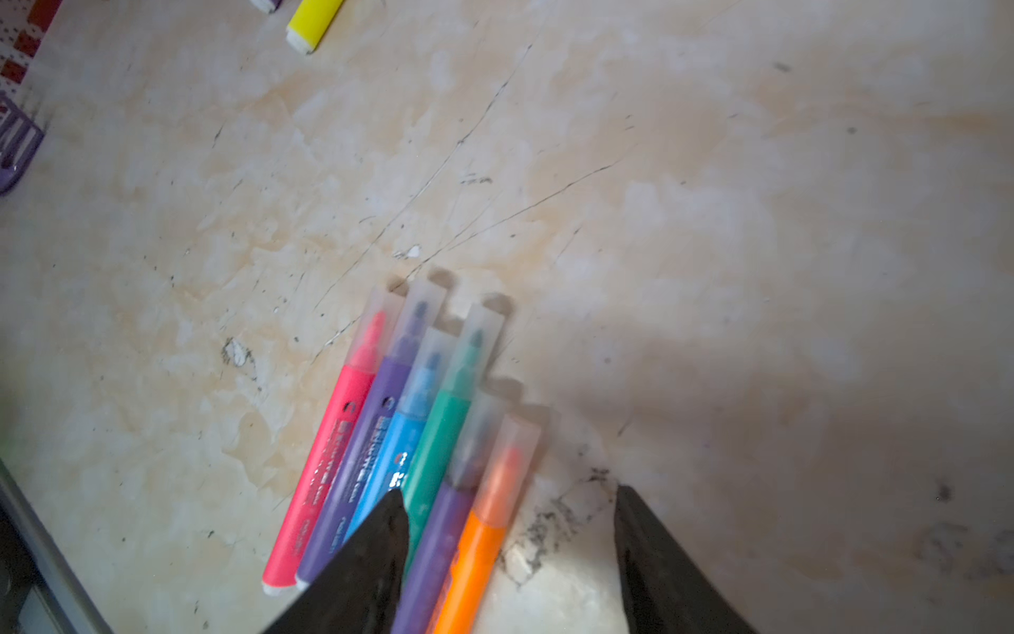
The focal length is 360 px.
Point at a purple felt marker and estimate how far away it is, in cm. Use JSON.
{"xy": [424, 300], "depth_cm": 16.0}
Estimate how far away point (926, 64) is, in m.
0.12
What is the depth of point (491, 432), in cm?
14.7
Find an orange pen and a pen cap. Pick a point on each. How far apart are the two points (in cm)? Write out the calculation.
Orange pen: at (487, 524), depth ≈ 13.3 cm
Pen cap: at (515, 443), depth ≈ 14.1 cm
Difference in the image plane ≈ 2.8 cm
Depth difference = 14.1 - 13.3 = 0.8 cm
Straight-line distance = sqrt(difference in the image plane^2 + depth difference^2) = sqrt(2.8^2 + 0.8^2) = 2.9 cm
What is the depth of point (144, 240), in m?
0.24
